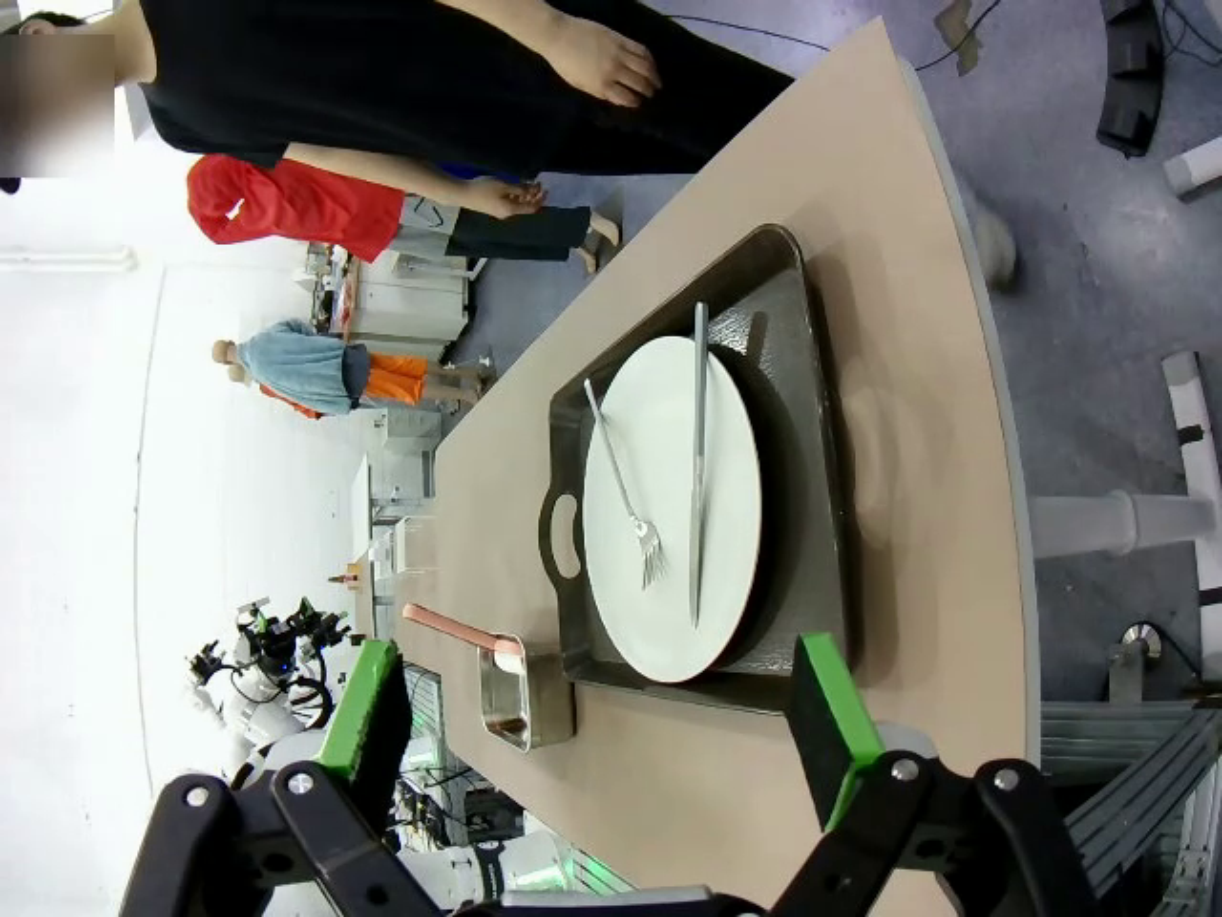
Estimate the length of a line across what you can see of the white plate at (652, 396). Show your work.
Real size ≈ 25.3 cm
Edges: (672, 339), (672, 681)
Size in pixels = 681 − 339 = 342 px
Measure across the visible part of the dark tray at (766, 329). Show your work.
Real size ≈ 29.0 cm
Edges: (668, 301), (710, 704)
Size in pixels = √((710 − 668)² + (704 − 301)²) = 405 px
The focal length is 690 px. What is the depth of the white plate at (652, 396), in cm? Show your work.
Distance = focal length × real size / size in pixels = 690 × 25.3 / 342 = 51.0 cm
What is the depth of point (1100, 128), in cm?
86.9
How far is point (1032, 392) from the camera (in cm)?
106.0
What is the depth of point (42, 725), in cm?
330.6
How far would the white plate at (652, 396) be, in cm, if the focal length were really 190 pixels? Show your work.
Distance = focal length × real size / size in pixels = 190 × 25.3 / 342 = 14.1 cm
